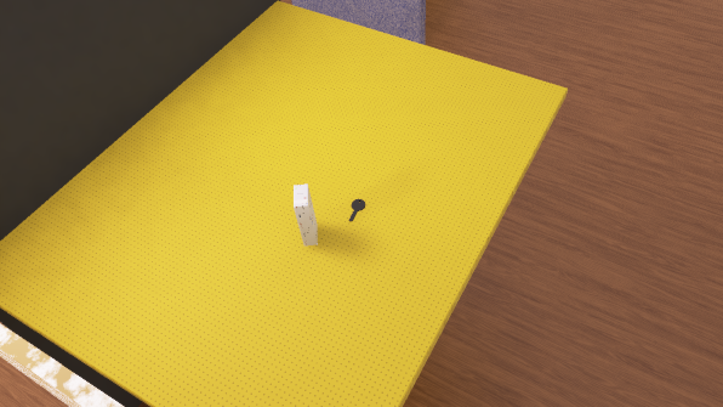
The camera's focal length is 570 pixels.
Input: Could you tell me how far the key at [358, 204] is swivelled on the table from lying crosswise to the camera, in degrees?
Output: about 77 degrees
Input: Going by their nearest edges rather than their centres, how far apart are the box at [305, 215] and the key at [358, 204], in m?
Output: about 0.061m
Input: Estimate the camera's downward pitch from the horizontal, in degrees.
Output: about 52 degrees
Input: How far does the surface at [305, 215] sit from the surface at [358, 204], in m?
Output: about 0.152m
